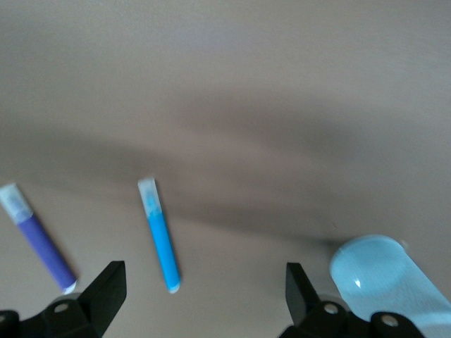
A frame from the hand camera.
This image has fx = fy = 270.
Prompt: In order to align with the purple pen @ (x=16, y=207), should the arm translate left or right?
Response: left

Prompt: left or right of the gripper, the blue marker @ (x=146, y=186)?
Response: left

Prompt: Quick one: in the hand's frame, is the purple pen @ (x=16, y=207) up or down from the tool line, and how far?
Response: 1.3 cm up

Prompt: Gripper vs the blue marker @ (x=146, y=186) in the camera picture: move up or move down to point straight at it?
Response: up

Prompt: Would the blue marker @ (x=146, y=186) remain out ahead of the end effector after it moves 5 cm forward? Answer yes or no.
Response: yes

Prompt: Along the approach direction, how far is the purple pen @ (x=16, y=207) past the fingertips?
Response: approx. 9.8 cm

